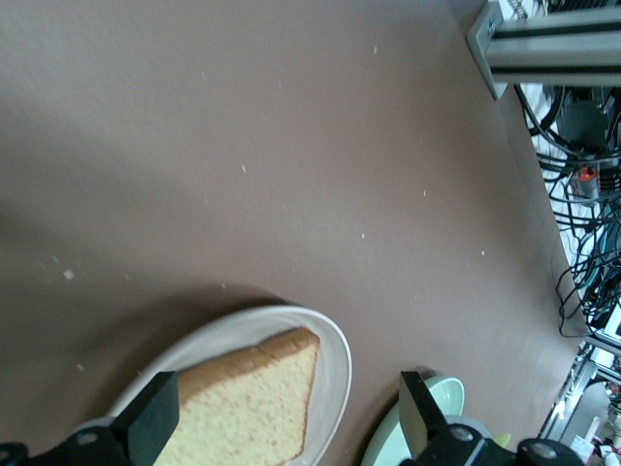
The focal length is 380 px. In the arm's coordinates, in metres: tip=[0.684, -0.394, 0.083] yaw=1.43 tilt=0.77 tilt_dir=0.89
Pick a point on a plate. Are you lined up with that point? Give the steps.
Plate: at (330, 360)
Where the gripper would land if lowered straight down: (201, 292)
Error right in the picture ≈ 0.086 m
Error up in the picture ≈ -0.093 m
Picture right, in the arm's axes = (cos(yaw), sin(yaw)) = (cos(1.43), sin(1.43)) = (0.140, 0.990)
Picture up, in the arm's axes = (-sin(yaw), cos(yaw)) = (-0.990, 0.140)
Move = error right × picture right + error up × picture up = 0.086 × (0.140, 0.990) + (-0.093) × (-0.990, 0.140) = (0.104, 0.072) m
Goal = tip + move = (0.684, -0.394) + (0.104, 0.072) = (0.788, -0.322) m
Distance to move = √(0.104² + 0.072²) = 0.126 m
Lined up (within 0.02 m)? 0.126 ≥ 0.02, so no
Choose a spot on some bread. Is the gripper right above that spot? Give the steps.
Bread: at (247, 408)
Where the gripper would land if lowered straight down: (201, 292)
Error right in the picture ≈ 0.004 m
Error up in the picture ≈ -0.071 m
Picture right, in the arm's axes = (cos(yaw), sin(yaw)) = (cos(1.43), sin(1.43)) = (0.140, 0.990)
Picture up, in the arm's axes = (-sin(yaw), cos(yaw)) = (-0.990, 0.140)
Move = error right × picture right + error up × picture up = 0.004 × (0.140, 0.990) + (-0.071) × (-0.990, 0.140) = (0.071, -0.006) m
Goal = tip + move = (0.684, -0.394) + (0.071, -0.006) = (0.755, -0.400) m
Distance to move = √(0.071² + (-0.006)²) = 0.071 m
Lined up (within 0.02 m)? 0.071 ≥ 0.02, so no
